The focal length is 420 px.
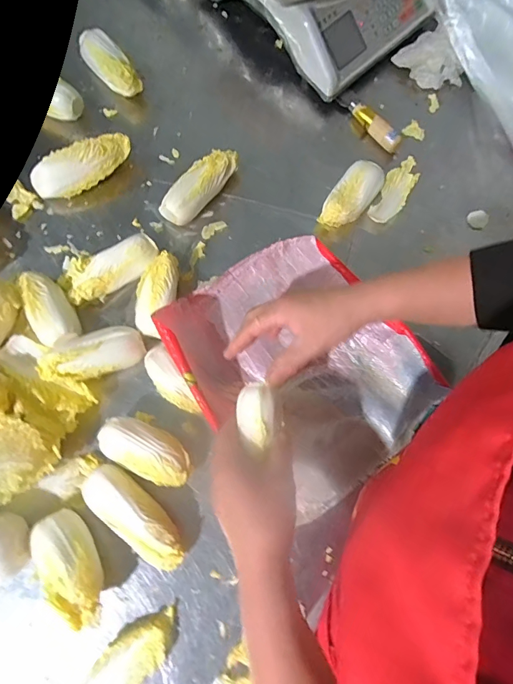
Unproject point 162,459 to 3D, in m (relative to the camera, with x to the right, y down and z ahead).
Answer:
(-0.100, 0.125, 0.444)

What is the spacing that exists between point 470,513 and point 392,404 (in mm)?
325

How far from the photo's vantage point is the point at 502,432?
0.643ft

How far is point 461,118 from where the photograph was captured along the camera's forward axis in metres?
0.607

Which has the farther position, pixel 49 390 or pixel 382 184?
pixel 382 184

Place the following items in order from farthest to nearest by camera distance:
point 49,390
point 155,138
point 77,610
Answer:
point 155,138
point 49,390
point 77,610

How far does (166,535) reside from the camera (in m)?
0.433

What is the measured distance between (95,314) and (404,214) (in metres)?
0.435

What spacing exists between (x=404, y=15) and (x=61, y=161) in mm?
521

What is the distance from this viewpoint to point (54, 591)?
0.410 metres

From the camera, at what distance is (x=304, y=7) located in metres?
0.541

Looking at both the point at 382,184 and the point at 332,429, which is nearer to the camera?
the point at 332,429

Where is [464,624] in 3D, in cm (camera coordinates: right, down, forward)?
(8.1, 11.1, 16.3)

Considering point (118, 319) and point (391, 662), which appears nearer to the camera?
point (391, 662)

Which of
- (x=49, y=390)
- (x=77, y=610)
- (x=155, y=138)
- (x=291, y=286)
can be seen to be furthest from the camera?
(x=155, y=138)

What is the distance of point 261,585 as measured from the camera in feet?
0.997

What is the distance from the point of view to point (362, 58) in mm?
590

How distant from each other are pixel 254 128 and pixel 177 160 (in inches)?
4.88

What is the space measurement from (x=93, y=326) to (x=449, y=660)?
0.482 m

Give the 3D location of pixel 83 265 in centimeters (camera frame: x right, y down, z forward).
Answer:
(-21.9, -9.7, 52.7)

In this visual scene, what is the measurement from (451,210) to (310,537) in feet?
1.528

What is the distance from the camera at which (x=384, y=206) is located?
567 mm

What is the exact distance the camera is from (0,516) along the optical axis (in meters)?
0.439
